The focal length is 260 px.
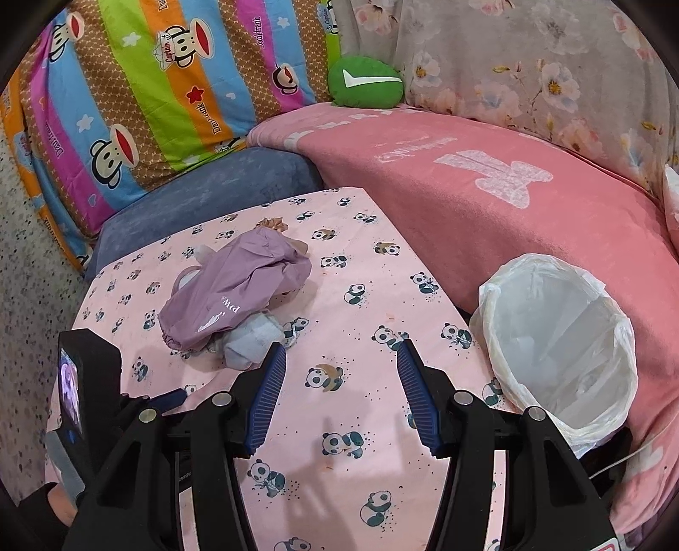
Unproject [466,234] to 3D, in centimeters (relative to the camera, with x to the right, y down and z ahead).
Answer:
(21.0, -8.5, 40.1)

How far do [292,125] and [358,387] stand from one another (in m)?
0.905

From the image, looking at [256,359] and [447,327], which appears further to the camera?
[447,327]

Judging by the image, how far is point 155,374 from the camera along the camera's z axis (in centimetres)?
24.7

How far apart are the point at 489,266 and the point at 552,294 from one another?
12.3cm

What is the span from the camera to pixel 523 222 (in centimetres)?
31.6

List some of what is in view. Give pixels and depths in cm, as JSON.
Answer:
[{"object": "bin", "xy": [560, 335], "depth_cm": 30.7}, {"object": "salmon-pink fleece blanket", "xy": [488, 204], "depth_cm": 35.4}]

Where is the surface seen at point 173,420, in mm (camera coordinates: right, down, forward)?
(-58, 47, 69)

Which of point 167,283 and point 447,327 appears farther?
point 167,283

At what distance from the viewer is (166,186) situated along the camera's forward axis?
0.748 metres

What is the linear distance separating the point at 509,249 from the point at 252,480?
43.8 centimetres

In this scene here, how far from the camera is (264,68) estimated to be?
0.723 meters

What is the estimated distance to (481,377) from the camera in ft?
0.696

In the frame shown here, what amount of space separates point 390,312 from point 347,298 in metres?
0.052

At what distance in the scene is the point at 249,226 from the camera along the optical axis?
0.434 m

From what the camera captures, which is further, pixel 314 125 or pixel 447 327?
pixel 314 125

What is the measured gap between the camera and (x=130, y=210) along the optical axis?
0.655 m

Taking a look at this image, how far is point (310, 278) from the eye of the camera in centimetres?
33.0
